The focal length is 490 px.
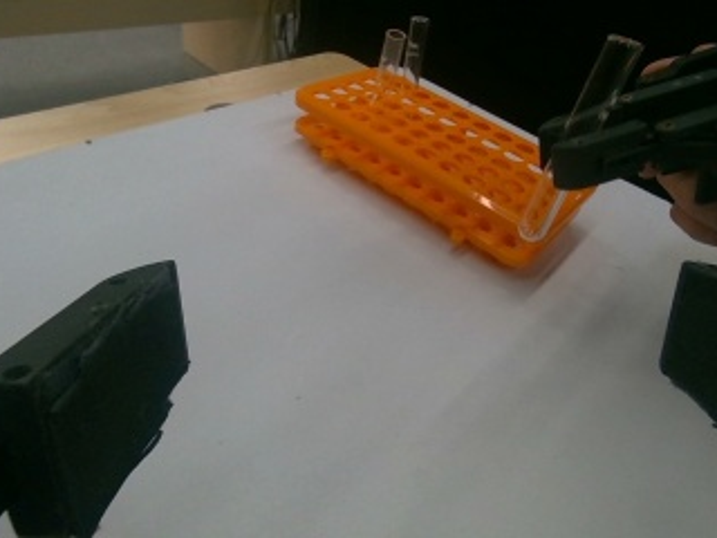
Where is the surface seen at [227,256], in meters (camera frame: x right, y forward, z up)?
(-0.087, 0.325, 0.008)

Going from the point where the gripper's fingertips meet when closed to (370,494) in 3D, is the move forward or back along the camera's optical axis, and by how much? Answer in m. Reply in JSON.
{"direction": "forward", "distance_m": 0.115}

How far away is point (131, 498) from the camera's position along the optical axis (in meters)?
0.208

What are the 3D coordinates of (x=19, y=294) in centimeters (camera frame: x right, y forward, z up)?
(-18.9, 27.5, -1.4)

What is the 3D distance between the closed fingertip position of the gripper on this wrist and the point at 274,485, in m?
0.155

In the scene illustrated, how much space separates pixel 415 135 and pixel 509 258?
0.436ft

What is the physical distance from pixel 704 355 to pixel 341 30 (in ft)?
4.830

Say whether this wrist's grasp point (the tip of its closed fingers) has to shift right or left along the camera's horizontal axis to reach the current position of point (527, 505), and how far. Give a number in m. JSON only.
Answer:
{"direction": "right", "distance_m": 0.070}

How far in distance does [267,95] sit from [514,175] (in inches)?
12.28

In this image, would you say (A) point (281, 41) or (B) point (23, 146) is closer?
(B) point (23, 146)

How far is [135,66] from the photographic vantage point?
1966 mm

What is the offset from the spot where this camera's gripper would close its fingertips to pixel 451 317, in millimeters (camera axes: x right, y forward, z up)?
(49, 208, -30)

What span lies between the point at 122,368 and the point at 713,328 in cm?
9.5

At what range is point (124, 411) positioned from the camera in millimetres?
72

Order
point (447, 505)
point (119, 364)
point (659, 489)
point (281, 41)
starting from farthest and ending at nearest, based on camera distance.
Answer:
point (281, 41), point (659, 489), point (447, 505), point (119, 364)

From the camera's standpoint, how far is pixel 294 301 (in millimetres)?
306

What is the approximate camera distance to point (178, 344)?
86 mm

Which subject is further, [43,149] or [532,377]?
[43,149]

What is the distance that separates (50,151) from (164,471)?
11.08 inches

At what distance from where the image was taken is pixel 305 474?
8.98 inches

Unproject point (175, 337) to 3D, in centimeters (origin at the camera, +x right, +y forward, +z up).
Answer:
(-3.1, 8.5, -1.2)

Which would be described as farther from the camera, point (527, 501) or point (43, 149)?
point (43, 149)

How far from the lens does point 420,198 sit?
0.380 m

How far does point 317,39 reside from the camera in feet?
4.734

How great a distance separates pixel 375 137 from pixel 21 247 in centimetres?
25.1

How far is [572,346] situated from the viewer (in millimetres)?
317

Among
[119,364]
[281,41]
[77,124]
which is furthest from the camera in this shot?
[281,41]
